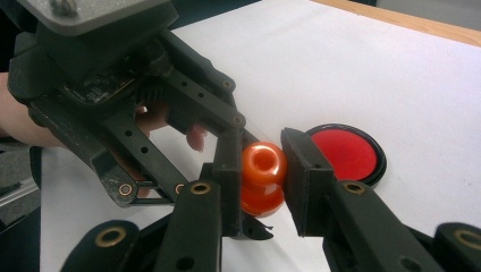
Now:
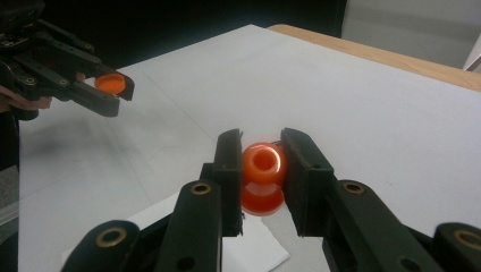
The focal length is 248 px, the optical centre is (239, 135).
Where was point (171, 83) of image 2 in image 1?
hidden
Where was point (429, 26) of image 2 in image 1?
out of view
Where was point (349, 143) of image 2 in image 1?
[410, 129]
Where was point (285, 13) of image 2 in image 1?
out of view
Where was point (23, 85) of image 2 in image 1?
moved
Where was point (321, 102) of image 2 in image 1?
[372, 81]
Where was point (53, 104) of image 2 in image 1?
hidden
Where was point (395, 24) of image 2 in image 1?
out of view
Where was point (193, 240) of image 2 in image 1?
on the gripper
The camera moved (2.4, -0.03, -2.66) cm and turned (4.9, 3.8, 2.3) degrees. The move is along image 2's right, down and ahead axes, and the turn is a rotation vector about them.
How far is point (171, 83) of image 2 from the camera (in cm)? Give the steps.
Same point in image 1: hidden, so can't triangulate
Depth by eye ~ 40.2 cm
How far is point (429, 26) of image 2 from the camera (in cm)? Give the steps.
Same point in image 1: out of view, so can't triangulate
Depth by eye ~ 133.0 cm
